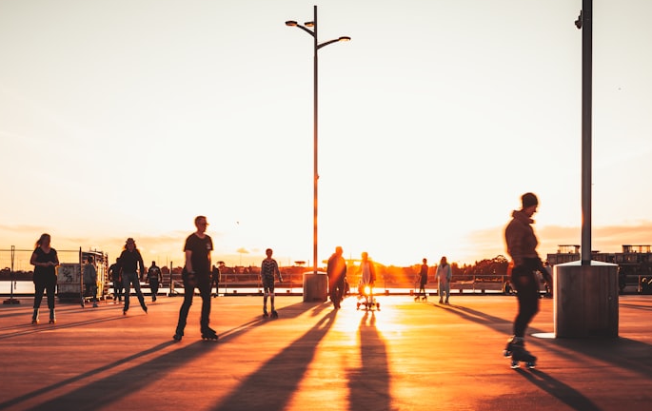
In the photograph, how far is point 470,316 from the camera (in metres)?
19.0

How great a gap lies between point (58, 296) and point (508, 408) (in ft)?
80.8

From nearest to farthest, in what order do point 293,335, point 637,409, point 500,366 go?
point 637,409 → point 500,366 → point 293,335

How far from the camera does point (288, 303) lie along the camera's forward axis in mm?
27542

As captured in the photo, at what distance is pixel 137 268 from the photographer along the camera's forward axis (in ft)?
67.1

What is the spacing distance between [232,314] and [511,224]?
11704 mm

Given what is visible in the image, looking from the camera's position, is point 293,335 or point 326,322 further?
point 326,322

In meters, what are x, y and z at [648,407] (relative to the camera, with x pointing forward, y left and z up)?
(6.20, -2.56, -1.61)

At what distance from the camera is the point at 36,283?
15.9 metres

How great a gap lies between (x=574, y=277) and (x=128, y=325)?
28.5 feet

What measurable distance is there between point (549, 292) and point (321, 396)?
1146 inches

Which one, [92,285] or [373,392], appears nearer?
[373,392]

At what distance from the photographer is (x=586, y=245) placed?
12577 millimetres

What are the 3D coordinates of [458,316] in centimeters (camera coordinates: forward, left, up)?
(1902, -323, -271)

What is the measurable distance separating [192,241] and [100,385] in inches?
202

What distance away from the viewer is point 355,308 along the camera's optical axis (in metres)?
23.7

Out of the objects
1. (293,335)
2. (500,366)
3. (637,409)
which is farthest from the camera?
(293,335)

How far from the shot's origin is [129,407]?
6.21 m

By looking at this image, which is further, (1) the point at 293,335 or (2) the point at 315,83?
(2) the point at 315,83

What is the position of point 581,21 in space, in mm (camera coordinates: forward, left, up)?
(13118, -4238, 3057)

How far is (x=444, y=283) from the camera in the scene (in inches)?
1059

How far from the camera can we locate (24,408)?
618 centimetres

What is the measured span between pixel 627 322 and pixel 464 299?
1551 cm
